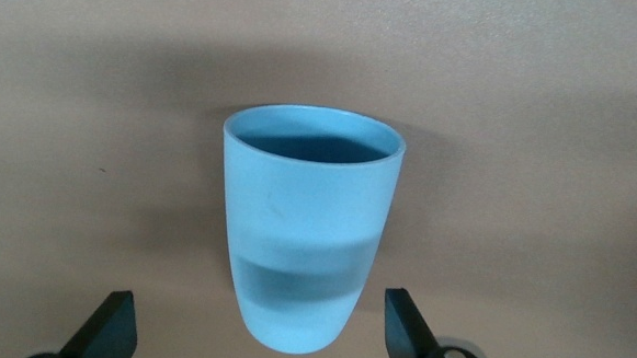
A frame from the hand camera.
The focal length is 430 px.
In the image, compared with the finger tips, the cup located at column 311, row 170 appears higher.
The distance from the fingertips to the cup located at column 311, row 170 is 0.053m.
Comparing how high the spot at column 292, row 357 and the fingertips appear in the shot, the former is lower.
